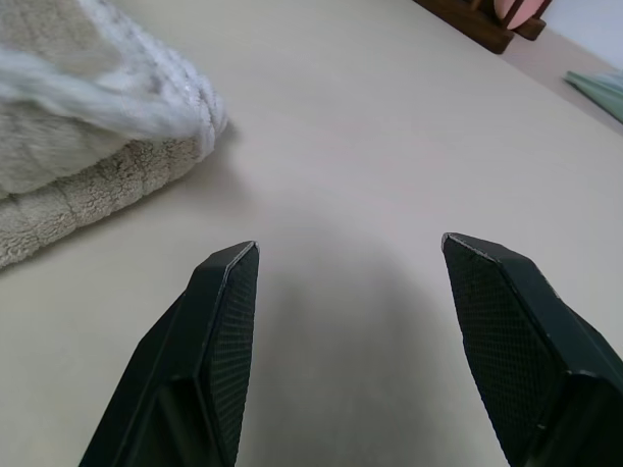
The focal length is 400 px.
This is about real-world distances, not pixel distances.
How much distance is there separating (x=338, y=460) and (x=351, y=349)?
33 mm

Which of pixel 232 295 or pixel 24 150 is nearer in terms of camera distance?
pixel 232 295

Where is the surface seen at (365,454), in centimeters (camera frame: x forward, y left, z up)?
(11.3, -1.5, -6.3)

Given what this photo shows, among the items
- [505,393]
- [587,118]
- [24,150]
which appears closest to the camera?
[505,393]

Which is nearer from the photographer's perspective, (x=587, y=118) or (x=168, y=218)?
(x=168, y=218)

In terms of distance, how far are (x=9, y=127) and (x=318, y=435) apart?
0.115 m

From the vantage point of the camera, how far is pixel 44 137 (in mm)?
104

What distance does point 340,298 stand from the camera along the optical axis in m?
0.144

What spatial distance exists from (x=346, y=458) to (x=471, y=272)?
65 mm

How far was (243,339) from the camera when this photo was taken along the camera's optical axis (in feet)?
0.260

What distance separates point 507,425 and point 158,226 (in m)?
0.121

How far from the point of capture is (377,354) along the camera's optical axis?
133 mm

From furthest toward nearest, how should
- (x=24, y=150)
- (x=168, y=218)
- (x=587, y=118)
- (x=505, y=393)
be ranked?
(x=587, y=118) → (x=168, y=218) → (x=24, y=150) → (x=505, y=393)

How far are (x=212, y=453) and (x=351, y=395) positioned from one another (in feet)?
0.215

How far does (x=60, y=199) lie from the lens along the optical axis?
0.125 metres

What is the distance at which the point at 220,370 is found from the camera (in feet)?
0.215

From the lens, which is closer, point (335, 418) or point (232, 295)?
point (232, 295)

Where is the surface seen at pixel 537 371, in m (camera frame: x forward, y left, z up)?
(0.062, -0.035, -0.021)

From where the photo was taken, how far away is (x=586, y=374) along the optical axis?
0.057 metres

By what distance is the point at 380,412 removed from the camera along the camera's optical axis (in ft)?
0.397

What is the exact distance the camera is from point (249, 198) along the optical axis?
16.7cm

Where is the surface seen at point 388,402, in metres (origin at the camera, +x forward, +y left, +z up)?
(0.123, -0.024, -0.052)

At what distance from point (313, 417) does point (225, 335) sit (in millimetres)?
62
